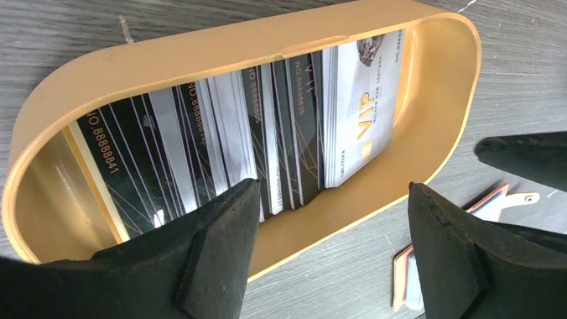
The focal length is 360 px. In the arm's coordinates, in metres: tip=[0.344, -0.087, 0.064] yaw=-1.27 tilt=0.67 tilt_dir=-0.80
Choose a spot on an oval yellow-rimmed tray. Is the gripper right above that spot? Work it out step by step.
Oval yellow-rimmed tray: at (236, 33)
Where the gripper would land: (298, 152)
Gap right in the image ≈ -0.021 m
Gap up in the image ≈ 0.060 m
Image right, in the arm's axes = (cos(yaw), sin(yaw)) = (cos(-1.27), sin(-1.27)) = (0.296, -0.955)
Image up, in the arm's axes = (-sin(yaw), cos(yaw)) = (0.955, 0.296)
Move = gap right × image right + gap up × image up = -0.021 × (0.296, -0.955) + 0.060 × (0.955, 0.296) = (0.051, 0.038) m
New position = tip + move = (0.344, -0.087) + (0.051, 0.038) = (0.395, -0.049) m
Distance to move = √(0.051² + 0.038²) = 0.064 m
Lined up (within 0.02 m)? 0.064 ≥ 0.02, so no
